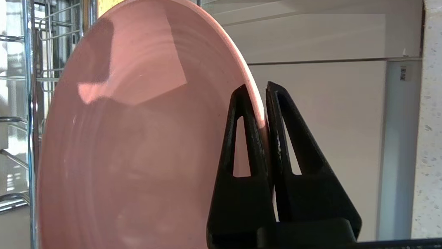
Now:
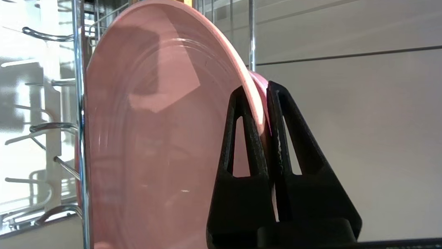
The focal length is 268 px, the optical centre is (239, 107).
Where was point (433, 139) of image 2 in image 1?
[348, 136]
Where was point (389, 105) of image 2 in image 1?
[316, 107]
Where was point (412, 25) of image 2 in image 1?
[334, 40]
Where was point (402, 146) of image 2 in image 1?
[325, 142]
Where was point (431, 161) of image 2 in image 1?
[345, 155]
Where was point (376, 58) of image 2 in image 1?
[307, 66]
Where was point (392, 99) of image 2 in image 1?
[318, 102]
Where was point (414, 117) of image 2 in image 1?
[334, 118]
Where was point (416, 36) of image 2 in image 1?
[337, 49]
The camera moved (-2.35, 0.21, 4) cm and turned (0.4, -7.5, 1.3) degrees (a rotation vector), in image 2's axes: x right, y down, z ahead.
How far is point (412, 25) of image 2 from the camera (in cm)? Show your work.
Same point in image 1: (334, 40)
Lens distortion: small
With the camera's turn undone = (334, 40) rotated by (-0.4, 7.5, -1.3) degrees = (374, 36)
Shift in x = 374 − 412 = -38 px
Pixels from centre = 374 − 239 = 135 px
Depth = (focal length × move right − pixels from centre × move ahead) ÷ shift = (268 × (-2.35) − 135 × 4) ÷ (-38) = (-629.8 − 540) ÷ (-38) = -1169.8 ÷ (-38) = 30.8 cm
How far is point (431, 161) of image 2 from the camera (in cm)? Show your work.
Same point in image 1: (345, 155)
Lens distortion: small
With the camera's turn undone = (345, 155) rotated by (-0.4, 7.5, -1.3) degrees = (389, 157)
Shift in x = 389 − 431 = -42 px
Pixels from centre = 389 − 239 = 150 px
Depth = (focal length × move right − pixels from centre × move ahead) ÷ shift = (268 × (-2.35) − 150 × 4) ÷ (-42) = (-629.8 − 600) ÷ (-42) = -1229.8 ÷ (-42) = 29.3 cm
